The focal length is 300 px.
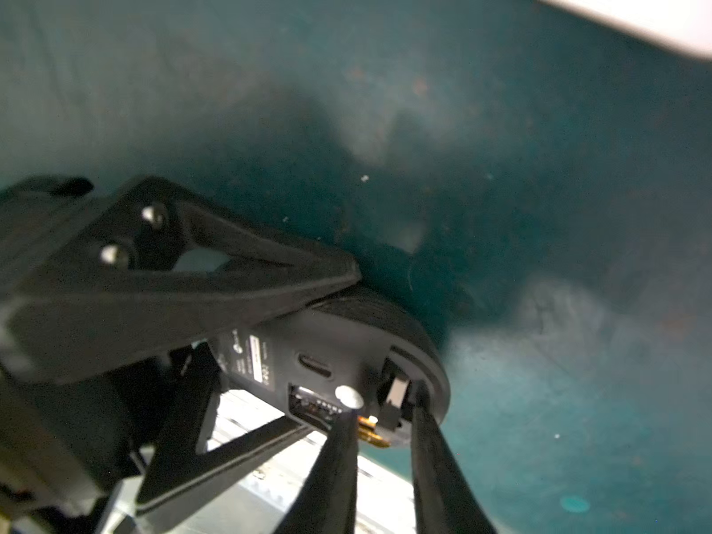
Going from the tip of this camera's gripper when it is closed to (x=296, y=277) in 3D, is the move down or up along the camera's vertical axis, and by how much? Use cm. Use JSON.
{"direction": "up", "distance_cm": 4.6}

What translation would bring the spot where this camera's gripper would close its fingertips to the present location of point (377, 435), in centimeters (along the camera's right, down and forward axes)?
(0.0, 0.5, 0.7)

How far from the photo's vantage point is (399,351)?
0.308 ft

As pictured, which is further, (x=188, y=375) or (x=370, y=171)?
(x=188, y=375)

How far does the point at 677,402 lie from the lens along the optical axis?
0.294 feet

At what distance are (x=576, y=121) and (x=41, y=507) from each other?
0.175 meters

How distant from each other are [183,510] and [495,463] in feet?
0.416

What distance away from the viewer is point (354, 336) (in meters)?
0.096

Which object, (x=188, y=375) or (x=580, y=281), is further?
(x=188, y=375)

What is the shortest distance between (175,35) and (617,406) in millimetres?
188

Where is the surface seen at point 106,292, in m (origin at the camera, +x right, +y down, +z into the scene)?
(-0.055, 0.005, 0.070)

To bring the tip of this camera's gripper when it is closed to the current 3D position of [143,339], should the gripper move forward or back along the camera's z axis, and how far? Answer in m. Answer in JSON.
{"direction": "back", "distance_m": 0.018}

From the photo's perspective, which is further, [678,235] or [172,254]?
[172,254]

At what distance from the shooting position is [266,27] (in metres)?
0.087

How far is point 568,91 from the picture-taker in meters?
0.067

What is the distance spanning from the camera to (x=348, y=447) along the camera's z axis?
0.244 feet

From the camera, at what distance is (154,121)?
0.120 meters

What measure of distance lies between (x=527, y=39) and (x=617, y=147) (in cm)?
3.2

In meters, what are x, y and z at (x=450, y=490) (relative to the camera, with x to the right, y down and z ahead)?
(0.021, 0.046, 0.065)

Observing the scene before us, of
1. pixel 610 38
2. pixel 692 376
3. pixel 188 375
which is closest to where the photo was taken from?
pixel 610 38

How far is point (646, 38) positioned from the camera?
0.058 metres

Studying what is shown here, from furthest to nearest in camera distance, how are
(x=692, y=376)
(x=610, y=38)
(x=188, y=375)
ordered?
(x=188, y=375), (x=692, y=376), (x=610, y=38)

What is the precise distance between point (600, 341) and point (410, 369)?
0.199ft

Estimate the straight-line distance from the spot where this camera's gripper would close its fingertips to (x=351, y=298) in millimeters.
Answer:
41

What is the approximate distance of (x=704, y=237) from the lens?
0.226 feet

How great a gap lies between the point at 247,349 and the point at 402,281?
6.2 cm

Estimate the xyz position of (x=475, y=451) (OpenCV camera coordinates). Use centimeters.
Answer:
(5.5, 7.9, 13.5)
